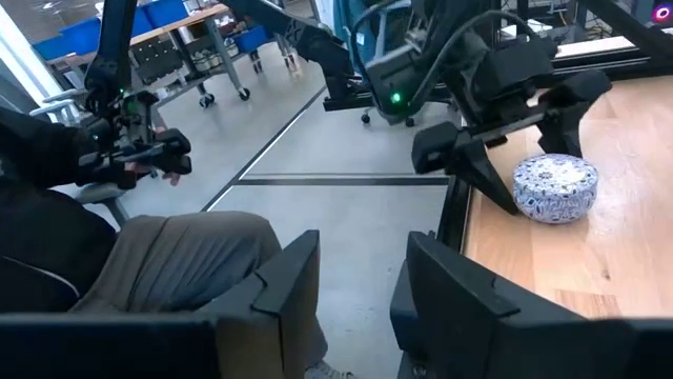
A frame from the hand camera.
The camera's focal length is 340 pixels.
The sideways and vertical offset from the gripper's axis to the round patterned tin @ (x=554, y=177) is 6.7 in to the right and 1.4 in down.
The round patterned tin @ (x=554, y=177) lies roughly 9.6 in from the fingertips.
